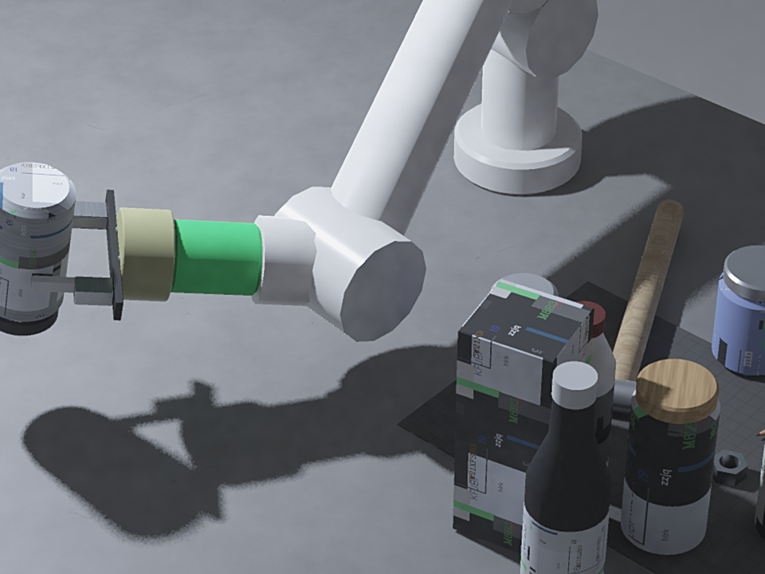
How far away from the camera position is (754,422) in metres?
1.836

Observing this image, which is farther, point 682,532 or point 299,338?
point 299,338

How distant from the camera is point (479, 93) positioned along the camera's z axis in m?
2.231

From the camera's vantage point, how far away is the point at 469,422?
5.461ft

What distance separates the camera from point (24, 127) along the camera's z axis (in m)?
2.184

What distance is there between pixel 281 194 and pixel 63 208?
0.414 meters

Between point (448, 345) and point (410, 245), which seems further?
point (448, 345)

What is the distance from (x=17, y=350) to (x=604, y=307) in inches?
19.78

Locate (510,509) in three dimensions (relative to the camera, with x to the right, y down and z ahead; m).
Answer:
(0.096, 0.166, 1.694)

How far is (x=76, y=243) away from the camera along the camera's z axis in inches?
80.06

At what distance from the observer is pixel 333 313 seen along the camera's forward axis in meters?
1.772

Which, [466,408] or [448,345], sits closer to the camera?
[466,408]

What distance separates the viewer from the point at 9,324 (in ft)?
5.811

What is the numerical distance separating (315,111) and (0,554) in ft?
2.148

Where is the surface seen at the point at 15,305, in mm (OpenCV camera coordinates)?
(-284, 14, 1754)

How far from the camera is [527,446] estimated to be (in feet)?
5.408

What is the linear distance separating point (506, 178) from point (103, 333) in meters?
0.406
